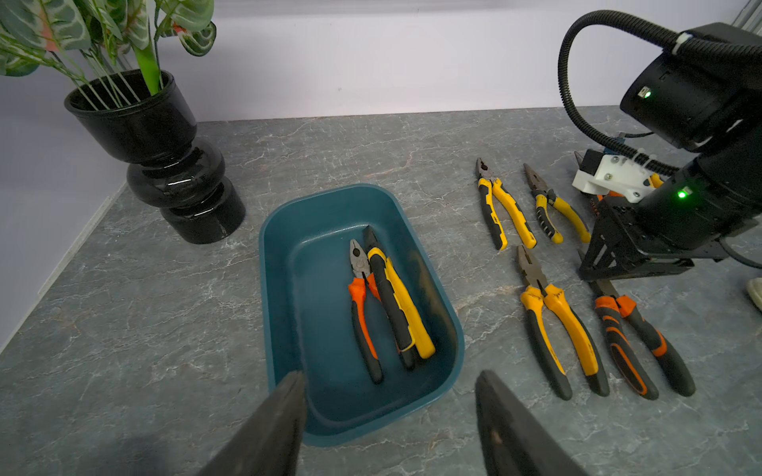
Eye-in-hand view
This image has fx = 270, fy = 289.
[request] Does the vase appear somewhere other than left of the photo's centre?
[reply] no
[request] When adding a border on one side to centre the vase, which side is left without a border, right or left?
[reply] right
